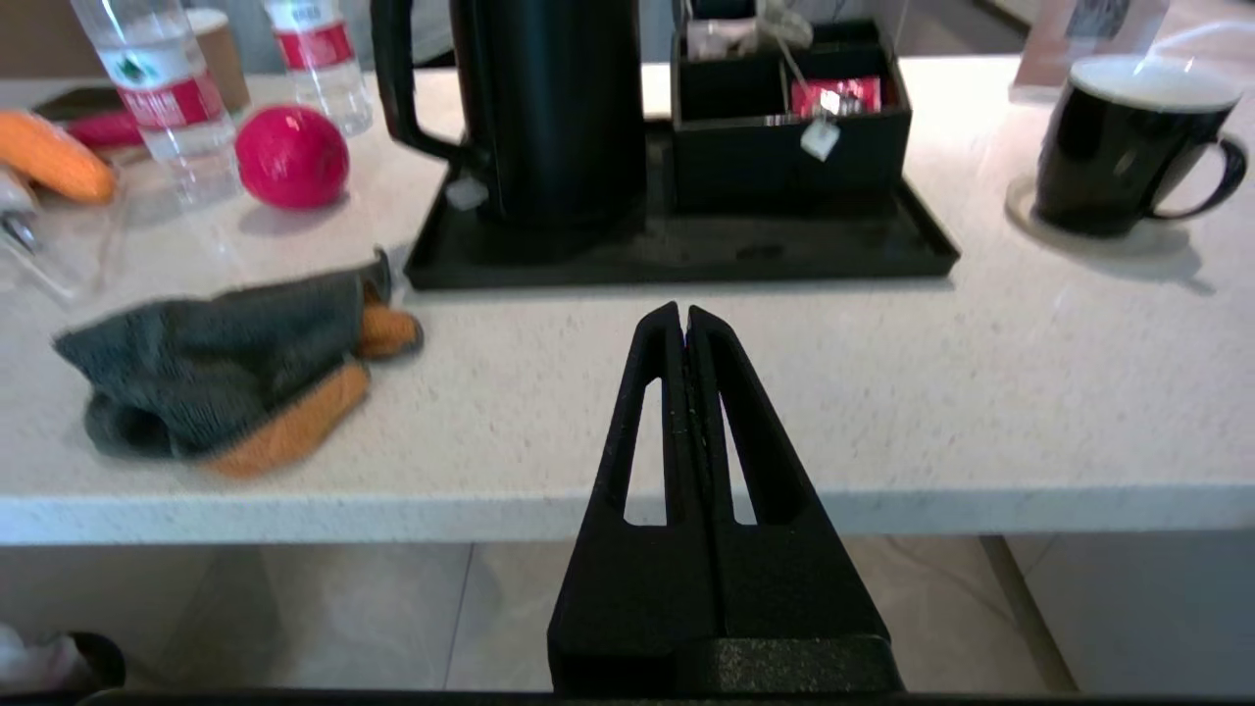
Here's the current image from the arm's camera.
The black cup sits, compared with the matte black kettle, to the right in the photo.
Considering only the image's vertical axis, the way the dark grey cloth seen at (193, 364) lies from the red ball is down.
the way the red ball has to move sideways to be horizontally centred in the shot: right.
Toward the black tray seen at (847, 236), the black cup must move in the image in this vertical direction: down.
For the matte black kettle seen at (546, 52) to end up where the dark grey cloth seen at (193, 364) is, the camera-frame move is 170 millimeters to the left, 190 millimeters down and 67 millimeters back.
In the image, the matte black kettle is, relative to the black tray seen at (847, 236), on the left.
